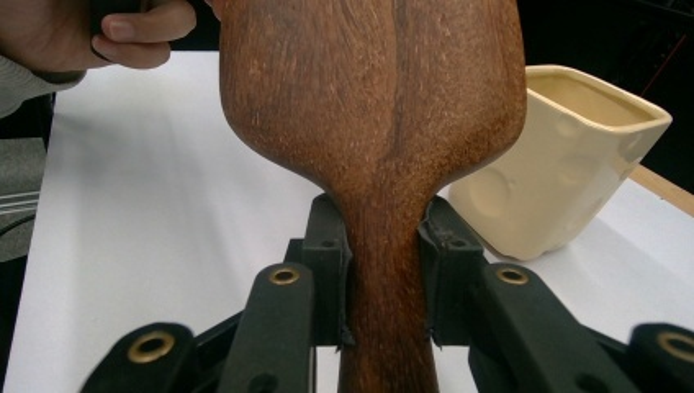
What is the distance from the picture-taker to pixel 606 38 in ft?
4.333

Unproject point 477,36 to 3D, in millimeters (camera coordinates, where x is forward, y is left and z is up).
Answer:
(89, -33, 41)

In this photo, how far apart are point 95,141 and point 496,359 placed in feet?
1.063

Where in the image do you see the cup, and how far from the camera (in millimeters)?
(565, 164), 193 millimeters

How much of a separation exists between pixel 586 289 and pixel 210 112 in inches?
13.54

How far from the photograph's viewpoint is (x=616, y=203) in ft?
1.072

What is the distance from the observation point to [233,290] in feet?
0.663

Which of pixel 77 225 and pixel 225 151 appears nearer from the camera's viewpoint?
pixel 77 225

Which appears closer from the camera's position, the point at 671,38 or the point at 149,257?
the point at 149,257

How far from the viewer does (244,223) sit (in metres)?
0.242

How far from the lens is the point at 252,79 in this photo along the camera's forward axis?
9.1 cm

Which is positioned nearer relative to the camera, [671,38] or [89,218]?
[89,218]

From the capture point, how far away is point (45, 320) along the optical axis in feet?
0.571

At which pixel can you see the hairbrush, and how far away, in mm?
(377, 105), 90 mm

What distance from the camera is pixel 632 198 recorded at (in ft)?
1.106

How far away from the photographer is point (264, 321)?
0.058 metres

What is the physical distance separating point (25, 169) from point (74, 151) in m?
1.334

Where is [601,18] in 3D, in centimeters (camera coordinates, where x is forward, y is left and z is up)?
(130.4, -94.7, 66.1)

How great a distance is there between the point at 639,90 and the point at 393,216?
6.724 ft
